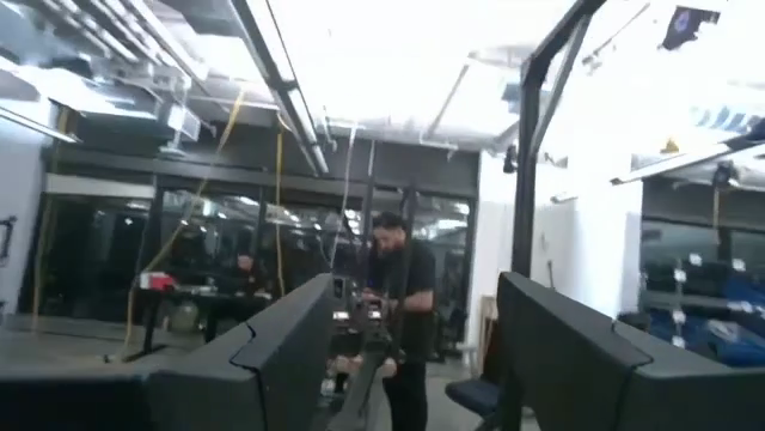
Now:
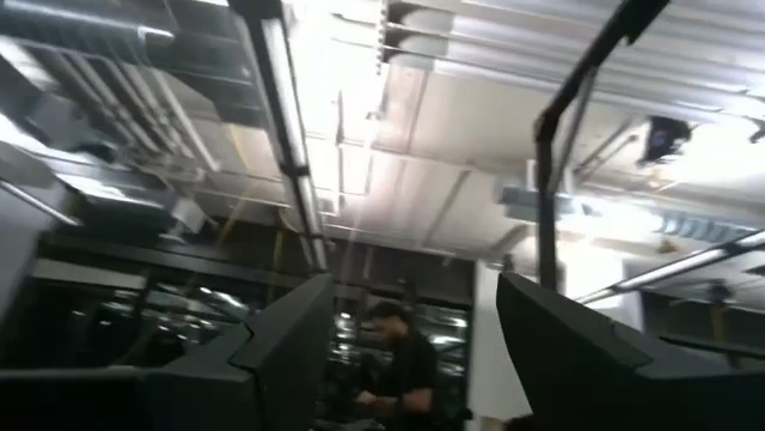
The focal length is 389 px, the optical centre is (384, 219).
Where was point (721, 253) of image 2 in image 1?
[725, 148]
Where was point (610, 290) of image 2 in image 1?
[612, 182]
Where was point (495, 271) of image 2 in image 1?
[499, 159]
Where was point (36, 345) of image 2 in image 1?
[72, 256]
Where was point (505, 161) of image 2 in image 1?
[509, 52]
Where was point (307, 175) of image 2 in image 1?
[295, 88]
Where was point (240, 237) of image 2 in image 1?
[240, 142]
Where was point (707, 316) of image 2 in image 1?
[706, 198]
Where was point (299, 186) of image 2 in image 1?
[288, 99]
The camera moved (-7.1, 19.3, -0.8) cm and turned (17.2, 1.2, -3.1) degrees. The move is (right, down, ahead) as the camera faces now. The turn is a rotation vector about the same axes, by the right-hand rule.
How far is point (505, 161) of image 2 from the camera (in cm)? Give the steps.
In image 1: (509, 52)
Lens distortion: small
With the camera's turn undone = (509, 52) rotated by (-17.2, -1.2, 3.1) degrees = (496, 184)
Parallax in y = 184 - 161 = 23 px
Pixels from centre = 184 - 219 = -35 px
Depth = (focal length × move down - pixels from centre × move ahead) / parallax = (389 × 19.3 - (-35) × (-0.8)) / 23 = (7507.7 - 28) / 23 = 7479.7 / 23 = 325.2 cm
